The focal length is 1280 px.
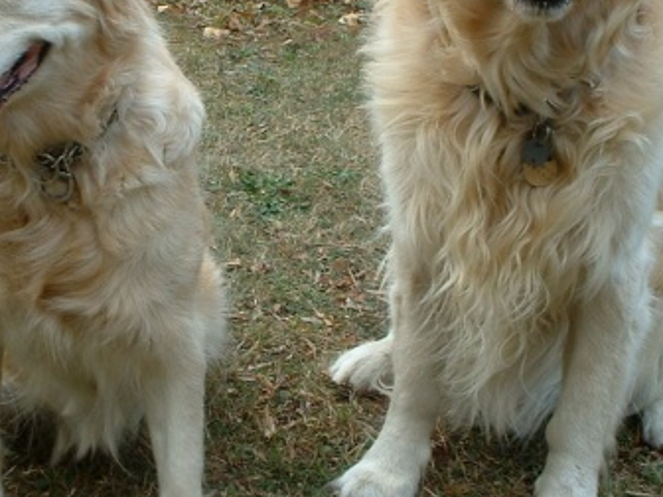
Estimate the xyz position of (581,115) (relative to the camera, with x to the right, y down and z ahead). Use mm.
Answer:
(536, -287, 2760)

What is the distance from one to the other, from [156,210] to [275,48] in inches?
127

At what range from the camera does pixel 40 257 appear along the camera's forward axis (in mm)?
2643

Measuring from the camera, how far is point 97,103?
103 inches

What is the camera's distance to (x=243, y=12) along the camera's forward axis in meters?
6.24

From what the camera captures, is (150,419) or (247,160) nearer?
(150,419)

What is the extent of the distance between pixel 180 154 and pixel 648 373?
1.30 metres

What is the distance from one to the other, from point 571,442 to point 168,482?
903 millimetres

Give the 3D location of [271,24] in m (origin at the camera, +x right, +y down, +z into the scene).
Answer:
(-0.29, -1.07, 6.09)

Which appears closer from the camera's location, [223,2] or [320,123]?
[320,123]

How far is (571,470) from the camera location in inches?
115

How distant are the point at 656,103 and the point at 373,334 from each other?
1260 mm

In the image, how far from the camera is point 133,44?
2684mm

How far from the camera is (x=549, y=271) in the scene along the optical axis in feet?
9.29

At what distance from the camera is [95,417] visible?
2.91 meters

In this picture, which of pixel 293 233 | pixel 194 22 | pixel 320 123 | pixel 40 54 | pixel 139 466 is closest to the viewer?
pixel 40 54

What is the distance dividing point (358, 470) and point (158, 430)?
530 mm

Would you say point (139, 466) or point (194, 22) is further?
point (194, 22)

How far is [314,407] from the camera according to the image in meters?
3.38

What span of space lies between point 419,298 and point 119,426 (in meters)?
0.76

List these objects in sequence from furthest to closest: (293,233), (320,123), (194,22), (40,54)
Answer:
(194,22), (320,123), (293,233), (40,54)

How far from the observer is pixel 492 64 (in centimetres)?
278

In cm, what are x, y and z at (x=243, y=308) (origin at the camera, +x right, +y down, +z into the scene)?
(-26, 18, 377)
